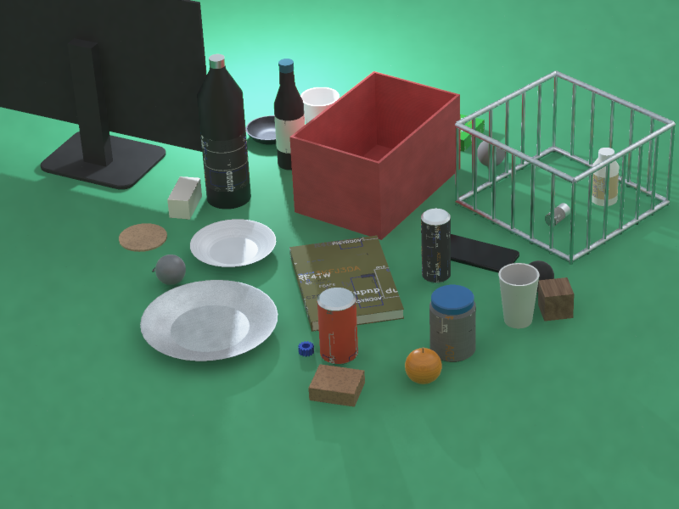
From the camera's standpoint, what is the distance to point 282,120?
141.63 inches

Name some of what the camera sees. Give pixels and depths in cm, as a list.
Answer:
- monitor [106,80]: 359.0 cm
- block [555,299]: 317.2 cm

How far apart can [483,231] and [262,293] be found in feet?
1.531

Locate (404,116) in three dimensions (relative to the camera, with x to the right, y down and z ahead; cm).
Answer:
(13.1, -27.8, 364.4)

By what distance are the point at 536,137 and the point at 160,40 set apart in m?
0.775

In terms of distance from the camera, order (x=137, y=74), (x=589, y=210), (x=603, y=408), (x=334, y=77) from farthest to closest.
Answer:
(x=334, y=77)
(x=137, y=74)
(x=589, y=210)
(x=603, y=408)

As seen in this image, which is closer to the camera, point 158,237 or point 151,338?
point 151,338

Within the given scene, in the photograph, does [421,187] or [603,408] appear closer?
[603,408]

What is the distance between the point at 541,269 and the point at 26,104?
1.169 m

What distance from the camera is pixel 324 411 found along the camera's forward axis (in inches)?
118.48

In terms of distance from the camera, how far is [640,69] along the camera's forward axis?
12.970 feet

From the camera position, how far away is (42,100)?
12.137 ft

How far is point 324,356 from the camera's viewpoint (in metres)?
3.114

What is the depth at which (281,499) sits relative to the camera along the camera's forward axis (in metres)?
2.833

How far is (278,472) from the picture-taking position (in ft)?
9.467

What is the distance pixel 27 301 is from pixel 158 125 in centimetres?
49.1

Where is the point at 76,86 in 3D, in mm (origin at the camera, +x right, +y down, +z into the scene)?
(-523, -334, 3599)

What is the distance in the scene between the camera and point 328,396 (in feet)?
9.905
